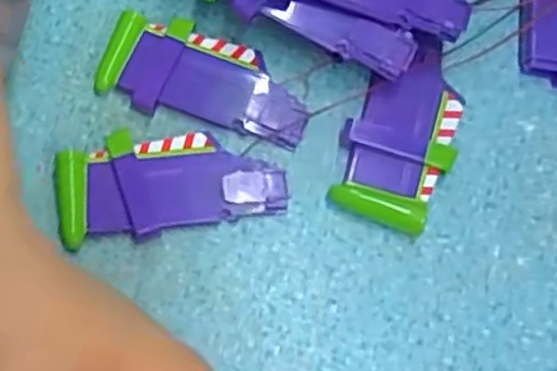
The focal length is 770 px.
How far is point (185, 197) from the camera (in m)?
0.303
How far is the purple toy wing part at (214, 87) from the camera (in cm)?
32.7
